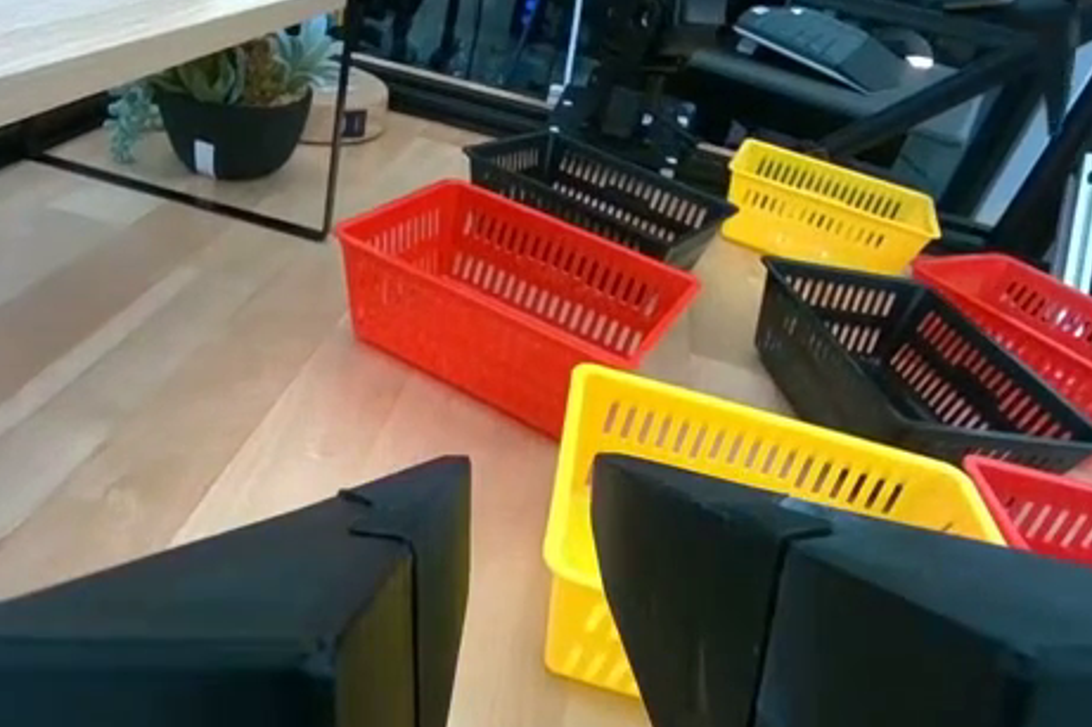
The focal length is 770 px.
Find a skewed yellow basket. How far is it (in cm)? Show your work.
Position in the image: (820, 214)
Edges: (730, 187), (922, 246)
Size in pixels = sqrt((922 - 730)^2 + (246 - 187)^2) = 201 px
True size: about 15.1 cm
Depth = focal length * true size / size in pixels = 770 * 15.1 / 201 = 57.8 cm
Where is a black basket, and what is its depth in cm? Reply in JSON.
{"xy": [872, 337], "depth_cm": 48.2}
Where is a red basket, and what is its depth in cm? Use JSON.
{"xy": [467, 313], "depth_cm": 34.4}
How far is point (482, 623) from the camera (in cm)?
26.1
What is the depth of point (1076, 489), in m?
0.298
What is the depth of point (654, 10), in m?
0.620
